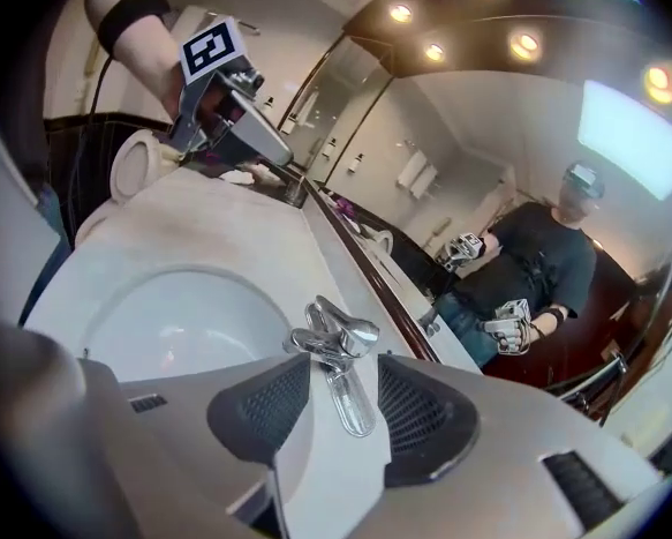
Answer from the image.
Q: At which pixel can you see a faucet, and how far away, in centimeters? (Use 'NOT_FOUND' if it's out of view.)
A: column 337, row 338, 26.0 centimeters
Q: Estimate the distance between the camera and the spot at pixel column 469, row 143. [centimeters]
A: 131.3
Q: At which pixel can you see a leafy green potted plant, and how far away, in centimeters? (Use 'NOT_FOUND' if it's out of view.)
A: NOT_FOUND
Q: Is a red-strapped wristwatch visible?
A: no
